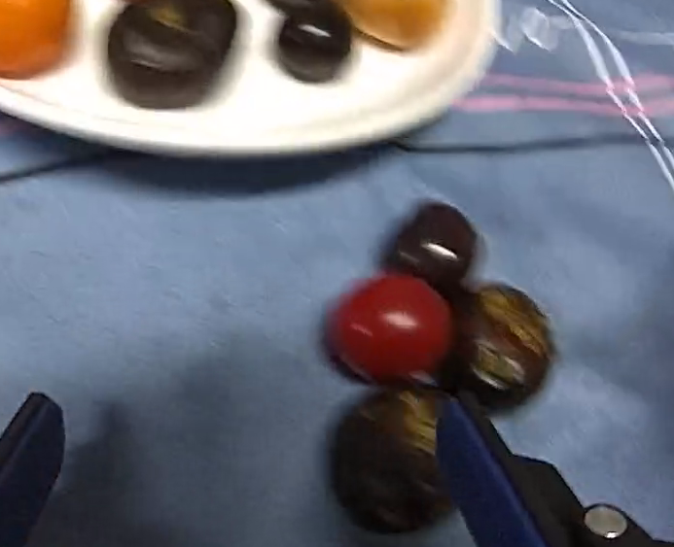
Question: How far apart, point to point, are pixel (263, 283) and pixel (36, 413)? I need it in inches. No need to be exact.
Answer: 4 in

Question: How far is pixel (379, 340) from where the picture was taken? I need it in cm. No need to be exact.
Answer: 16 cm

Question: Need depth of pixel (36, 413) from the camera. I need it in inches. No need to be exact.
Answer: 4 in

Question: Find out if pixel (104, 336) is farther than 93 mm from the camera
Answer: yes

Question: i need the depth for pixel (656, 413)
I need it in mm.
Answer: 199 mm

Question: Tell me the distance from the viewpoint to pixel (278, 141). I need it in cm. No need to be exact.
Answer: 16 cm

